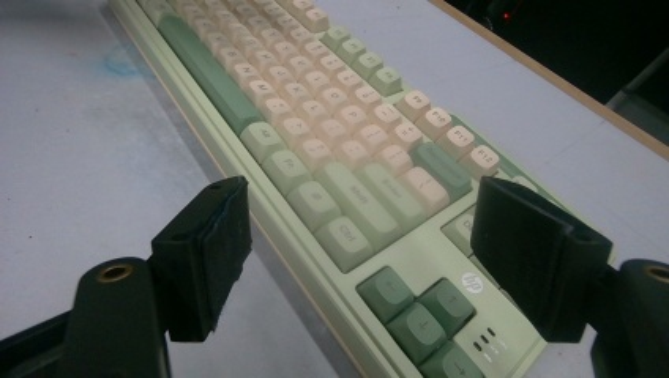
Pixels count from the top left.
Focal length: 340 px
Operator: Please tell me the depth of pixel (404, 111) as seen from the camera. (in cm) Answer in a sentence.
Robot: That's 22.0 cm.
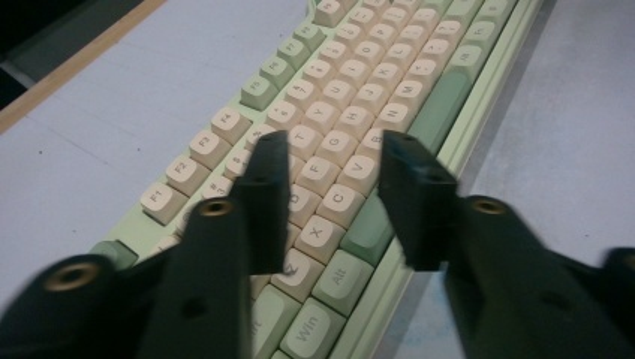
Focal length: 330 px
Operator: Please tell me the depth of pixel (240, 222) as seen from the camera. (in cm) Answer in a sentence.
Robot: That's 7.4 cm.
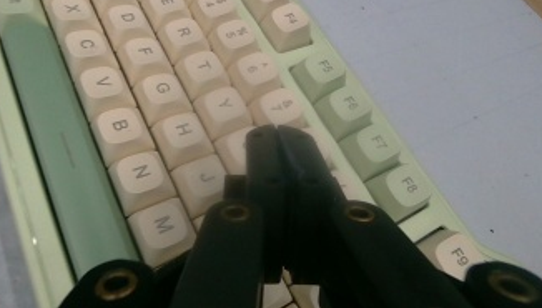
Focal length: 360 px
Operator: Please tell me the depth of pixel (354, 7) as seen from the camera. (in cm) Answer in a sentence.
Robot: That's 24.3 cm.
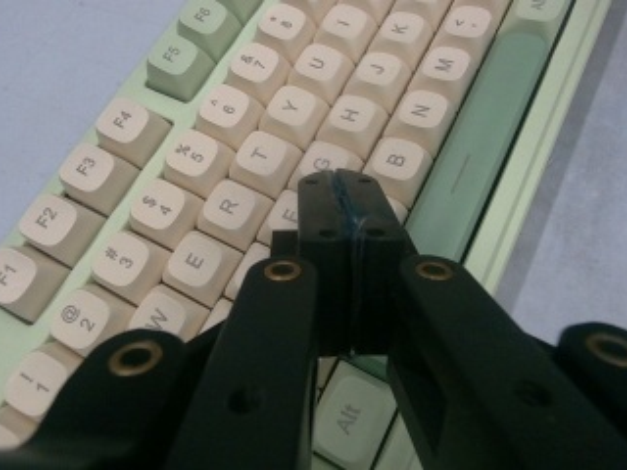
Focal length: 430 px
Operator: Please tell me the depth of pixel (151, 96) as seen from the camera. (in cm) Answer in a sentence.
Robot: That's 14.8 cm.
